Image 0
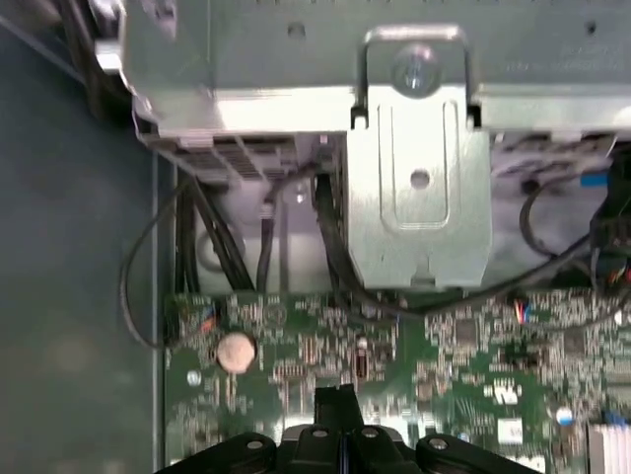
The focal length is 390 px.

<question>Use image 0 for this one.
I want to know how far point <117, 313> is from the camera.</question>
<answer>around 6.7 inches</answer>
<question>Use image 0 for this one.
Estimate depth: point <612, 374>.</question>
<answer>around 8.2 inches</answer>
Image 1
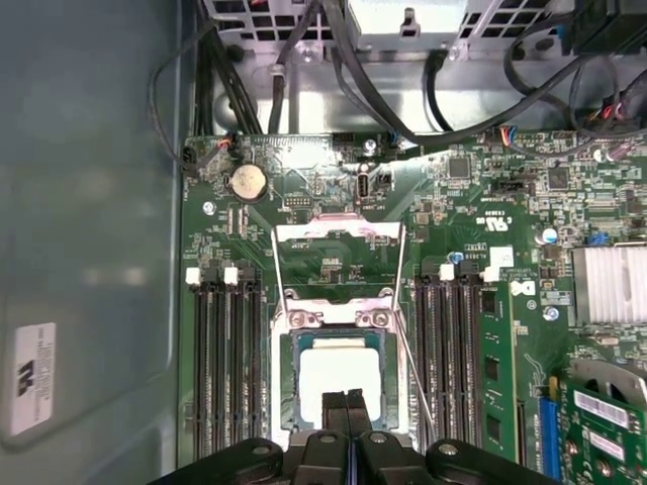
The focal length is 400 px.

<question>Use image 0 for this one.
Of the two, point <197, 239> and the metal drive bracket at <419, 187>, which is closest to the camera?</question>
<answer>the metal drive bracket at <419, 187></answer>
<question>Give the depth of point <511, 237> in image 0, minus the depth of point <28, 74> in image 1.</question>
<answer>4.1 inches</answer>
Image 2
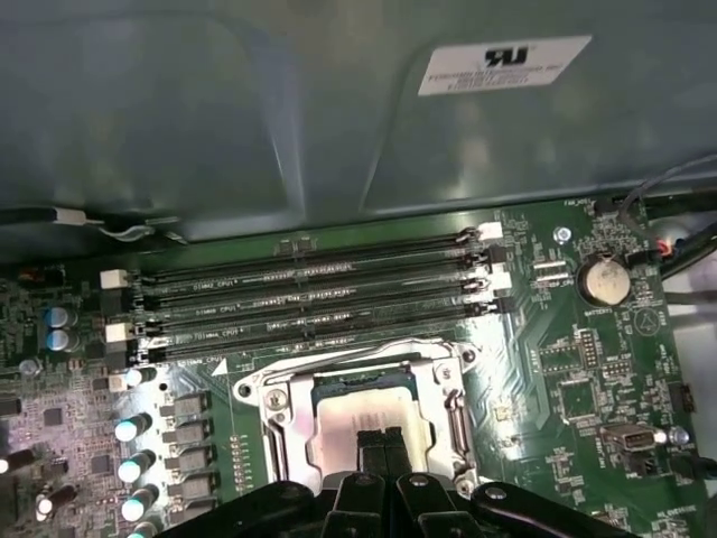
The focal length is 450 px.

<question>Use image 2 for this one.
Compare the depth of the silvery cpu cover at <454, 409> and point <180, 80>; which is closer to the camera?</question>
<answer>point <180, 80></answer>
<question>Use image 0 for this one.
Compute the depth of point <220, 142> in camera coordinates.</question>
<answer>around 5.8 inches</answer>
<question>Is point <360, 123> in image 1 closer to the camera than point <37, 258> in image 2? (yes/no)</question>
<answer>no</answer>
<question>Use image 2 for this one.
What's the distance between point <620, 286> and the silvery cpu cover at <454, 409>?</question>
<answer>around 3.6 inches</answer>
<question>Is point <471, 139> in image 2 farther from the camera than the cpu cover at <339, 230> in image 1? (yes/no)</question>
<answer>no</answer>
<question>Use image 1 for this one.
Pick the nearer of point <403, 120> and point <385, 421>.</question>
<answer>point <385, 421></answer>
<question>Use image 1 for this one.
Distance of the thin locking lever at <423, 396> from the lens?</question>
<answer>around 8.7 inches</answer>
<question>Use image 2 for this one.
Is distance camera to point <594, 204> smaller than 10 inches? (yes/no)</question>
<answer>yes</answer>
